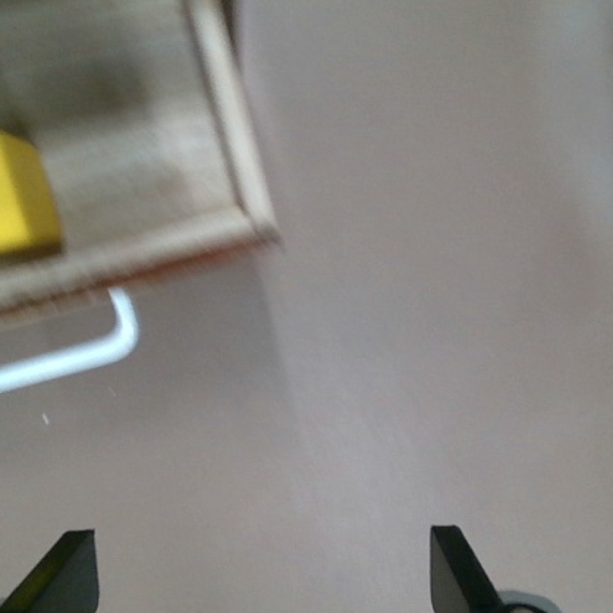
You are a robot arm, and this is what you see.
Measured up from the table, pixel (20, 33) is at 0.12 metres.
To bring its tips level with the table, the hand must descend 0.29 metres.
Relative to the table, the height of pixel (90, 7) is 0.12 metres.
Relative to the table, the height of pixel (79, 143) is 0.12 metres.
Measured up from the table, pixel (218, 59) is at 0.17 metres.
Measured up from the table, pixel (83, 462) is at 0.00 metres.
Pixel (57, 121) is 0.12 metres above the table.
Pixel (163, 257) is 0.17 metres above the table.
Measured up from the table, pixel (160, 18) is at 0.12 metres.
